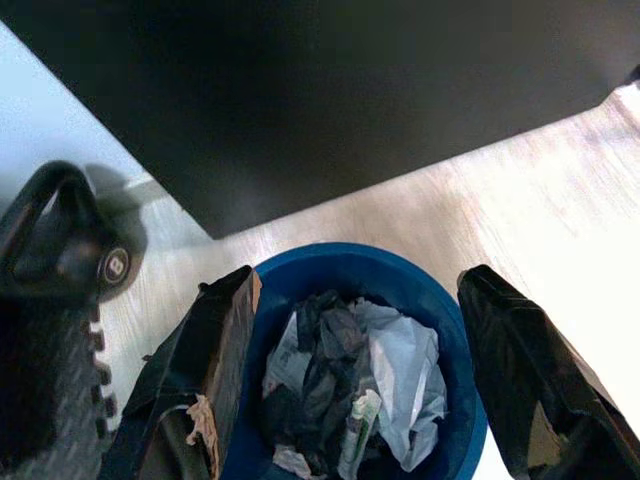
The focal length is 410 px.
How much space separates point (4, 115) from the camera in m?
0.53

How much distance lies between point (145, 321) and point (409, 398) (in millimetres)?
483

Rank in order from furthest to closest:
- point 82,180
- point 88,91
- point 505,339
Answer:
point 82,180 → point 88,91 → point 505,339

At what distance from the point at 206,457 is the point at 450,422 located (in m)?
0.42

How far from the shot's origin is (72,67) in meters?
0.35

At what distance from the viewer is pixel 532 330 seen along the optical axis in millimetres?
76

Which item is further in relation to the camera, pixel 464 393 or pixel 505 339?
pixel 464 393

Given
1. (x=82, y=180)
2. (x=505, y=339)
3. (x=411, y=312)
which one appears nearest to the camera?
(x=505, y=339)

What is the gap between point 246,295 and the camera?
95mm

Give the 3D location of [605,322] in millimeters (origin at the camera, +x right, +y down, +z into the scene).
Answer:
(451, 141, 642)

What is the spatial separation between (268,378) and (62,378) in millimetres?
387

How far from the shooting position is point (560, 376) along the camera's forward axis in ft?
0.22

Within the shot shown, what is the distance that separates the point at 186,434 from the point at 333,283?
0.44 m

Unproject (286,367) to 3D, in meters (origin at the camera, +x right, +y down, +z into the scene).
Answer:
(-0.046, 0.178, 0.538)

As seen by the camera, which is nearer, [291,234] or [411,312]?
[411,312]

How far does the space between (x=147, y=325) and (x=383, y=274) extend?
0.46 metres

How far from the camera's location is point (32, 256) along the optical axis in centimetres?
57.6

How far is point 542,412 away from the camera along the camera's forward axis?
6.7 cm

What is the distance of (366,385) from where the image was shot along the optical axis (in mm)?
450

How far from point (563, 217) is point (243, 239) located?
564 mm

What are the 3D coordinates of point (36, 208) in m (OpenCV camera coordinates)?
(-0.398, -0.035, 0.563)

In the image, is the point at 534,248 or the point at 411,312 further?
the point at 534,248

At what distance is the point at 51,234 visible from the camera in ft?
1.96
